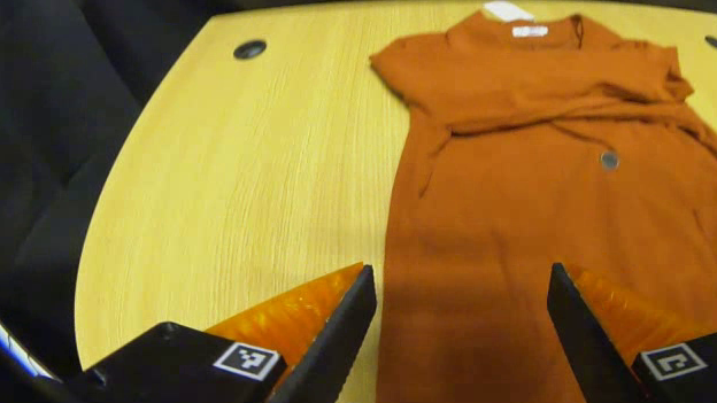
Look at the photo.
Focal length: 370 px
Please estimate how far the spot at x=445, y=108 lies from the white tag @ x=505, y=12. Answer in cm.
Between the spot at x=445, y=108 and the white tag @ x=505, y=12, the distance is 29.0 centimeters.
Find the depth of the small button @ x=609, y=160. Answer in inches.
The estimated depth of the small button @ x=609, y=160 from the camera is 11.4 inches.
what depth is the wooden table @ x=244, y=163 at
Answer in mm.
Measured from the camera, the wooden table @ x=244, y=163 is 377 millimeters away.
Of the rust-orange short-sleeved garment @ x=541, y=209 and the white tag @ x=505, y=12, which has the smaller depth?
Depth-wise, of the rust-orange short-sleeved garment @ x=541, y=209 and the white tag @ x=505, y=12, the nearer is the rust-orange short-sleeved garment.
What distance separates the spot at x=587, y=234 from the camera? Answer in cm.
Measured from the camera, the spot at x=587, y=234 is 25.9 centimeters away.
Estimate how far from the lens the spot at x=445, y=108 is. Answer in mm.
Measured from the camera, the spot at x=445, y=108 is 353 millimeters away.
